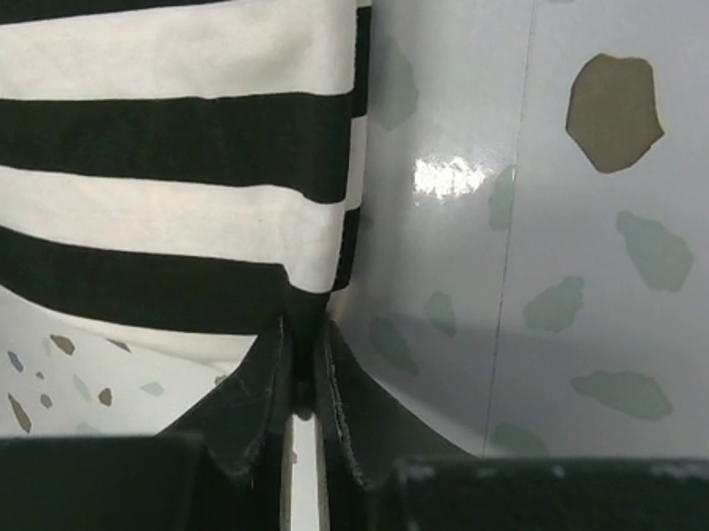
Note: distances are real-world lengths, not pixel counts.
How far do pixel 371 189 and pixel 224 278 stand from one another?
0.145 feet

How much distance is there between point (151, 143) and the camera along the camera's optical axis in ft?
0.470

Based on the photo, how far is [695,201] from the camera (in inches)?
4.04

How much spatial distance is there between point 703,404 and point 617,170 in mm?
45

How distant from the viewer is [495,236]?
0.122 meters

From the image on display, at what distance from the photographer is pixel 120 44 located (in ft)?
0.450

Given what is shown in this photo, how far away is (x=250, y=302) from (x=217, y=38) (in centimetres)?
6.1

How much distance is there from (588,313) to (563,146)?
0.104 feet

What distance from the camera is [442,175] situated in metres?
0.122

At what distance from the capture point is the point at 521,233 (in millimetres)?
119

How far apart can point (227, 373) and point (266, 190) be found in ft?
0.220

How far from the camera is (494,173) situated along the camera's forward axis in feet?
0.385

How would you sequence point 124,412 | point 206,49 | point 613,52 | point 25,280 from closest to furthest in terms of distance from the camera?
point 613,52 → point 206,49 → point 25,280 → point 124,412

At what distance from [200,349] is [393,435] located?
95 millimetres

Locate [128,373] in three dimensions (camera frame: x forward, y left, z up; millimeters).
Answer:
(204, 76, -36)

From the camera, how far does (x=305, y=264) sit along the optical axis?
13.1cm

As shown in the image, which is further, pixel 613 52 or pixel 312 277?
pixel 312 277

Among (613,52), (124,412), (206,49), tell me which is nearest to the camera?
(613,52)

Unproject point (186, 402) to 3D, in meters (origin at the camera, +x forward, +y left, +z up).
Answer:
(0.193, 0.053, -0.044)

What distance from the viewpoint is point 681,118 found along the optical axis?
99mm

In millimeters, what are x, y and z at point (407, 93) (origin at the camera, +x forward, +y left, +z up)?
(120, -10, 33)

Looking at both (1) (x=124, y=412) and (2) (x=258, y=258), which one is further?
(1) (x=124, y=412)

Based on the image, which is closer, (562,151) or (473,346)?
(562,151)
